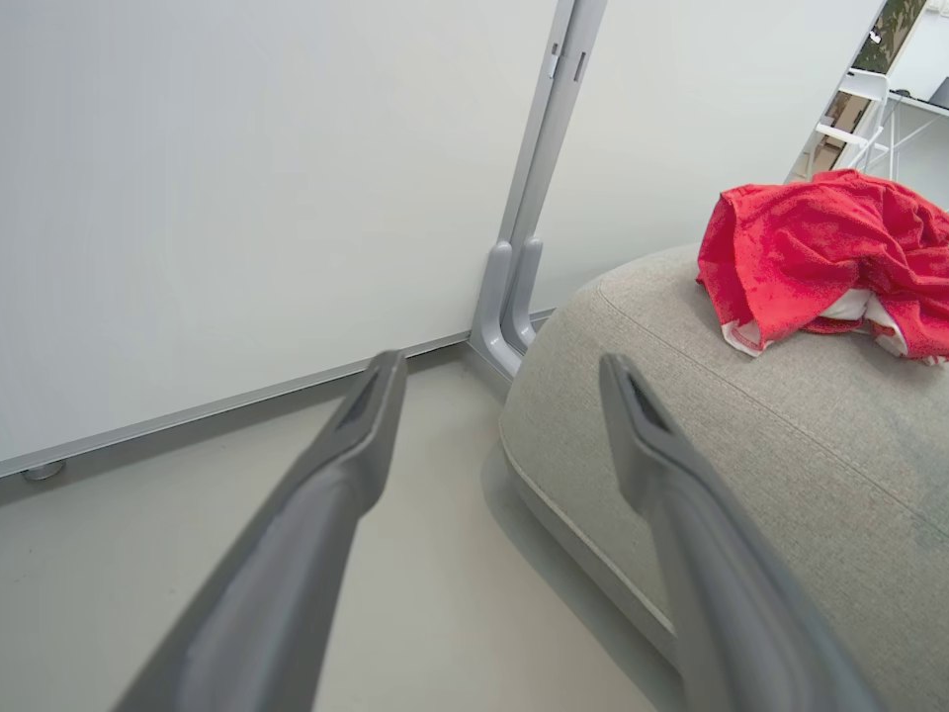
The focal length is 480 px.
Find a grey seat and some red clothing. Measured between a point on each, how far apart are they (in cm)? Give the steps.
Grey seat: at (844, 474), depth: about 32.9 cm
Red clothing: at (844, 256), depth: about 37.8 cm
Gap in the image plane: about 16.5 cm
Depth gap = 37.8 - 32.9 = 4.9 cm
Straight-line distance = sqrt(gap in the image plane^2 + depth gap^2) = sqrt(16.5^2 + 4.9^2) = 17.2 cm
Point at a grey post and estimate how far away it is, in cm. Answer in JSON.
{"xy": [539, 199], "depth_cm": 73.3}
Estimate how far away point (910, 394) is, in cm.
36.8
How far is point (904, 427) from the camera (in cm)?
34.4
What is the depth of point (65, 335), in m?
0.424
